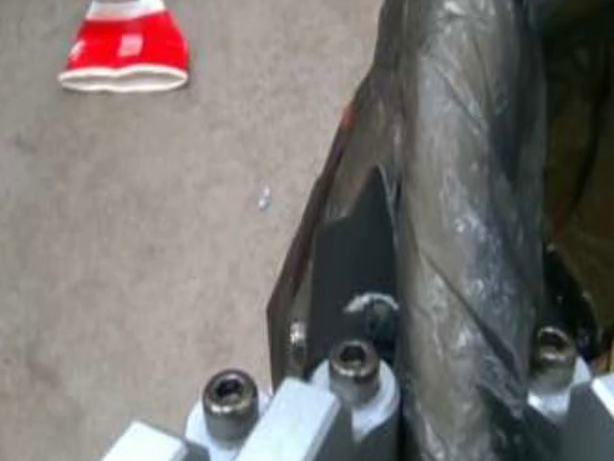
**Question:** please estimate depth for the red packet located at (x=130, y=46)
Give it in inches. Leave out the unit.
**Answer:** 30.7

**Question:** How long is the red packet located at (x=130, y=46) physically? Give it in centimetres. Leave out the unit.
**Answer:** 14.3

